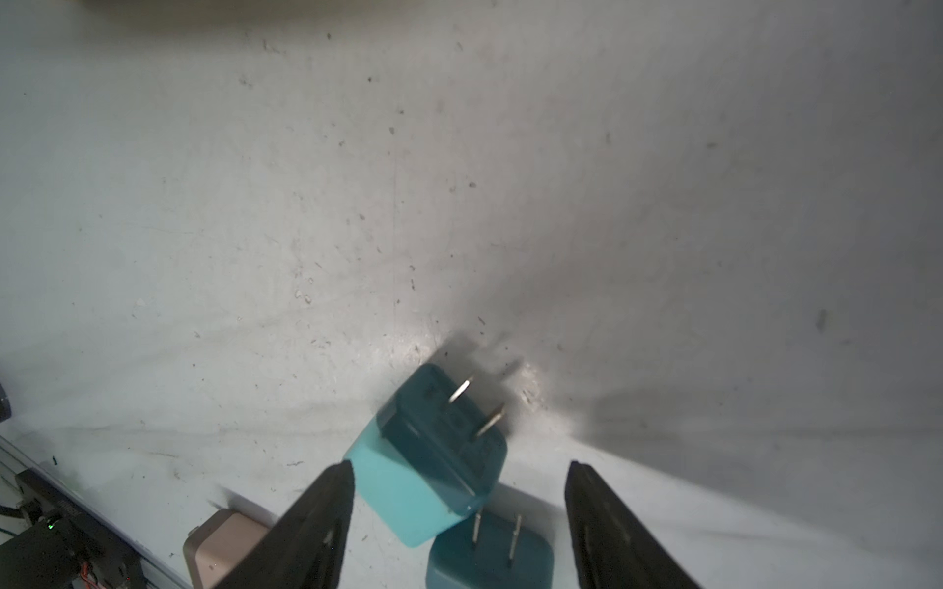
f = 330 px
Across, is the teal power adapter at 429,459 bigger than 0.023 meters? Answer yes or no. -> yes
